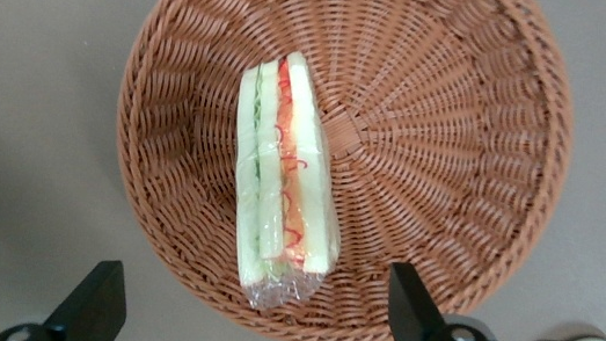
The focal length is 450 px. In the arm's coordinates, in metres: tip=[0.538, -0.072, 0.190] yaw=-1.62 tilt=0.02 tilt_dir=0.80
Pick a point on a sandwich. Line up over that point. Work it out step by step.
Sandwich: at (285, 178)
Where the gripper would land: (273, 197)
Error right in the picture ≈ 0.006 m
Error up in the picture ≈ 0.009 m
Picture right, in the arm's axes = (cos(yaw), sin(yaw)) = (cos(-1.62), sin(-1.62)) = (-0.049, -0.999)
Picture up, in the arm's axes = (-sin(yaw), cos(yaw)) = (0.999, -0.049)
Move = error right × picture right + error up × picture up = 0.006 × (-0.049, -0.999) + 0.009 × (0.999, -0.049) = (0.009, -0.006) m
Goal = tip + move = (0.538, -0.072) + (0.009, -0.006) = (0.547, -0.078) m
Length of the move = √(0.009² + (-0.006)²) = 0.011 m
Lined up before moving (within 0.02 m)? 0.011 < 0.02, so yes
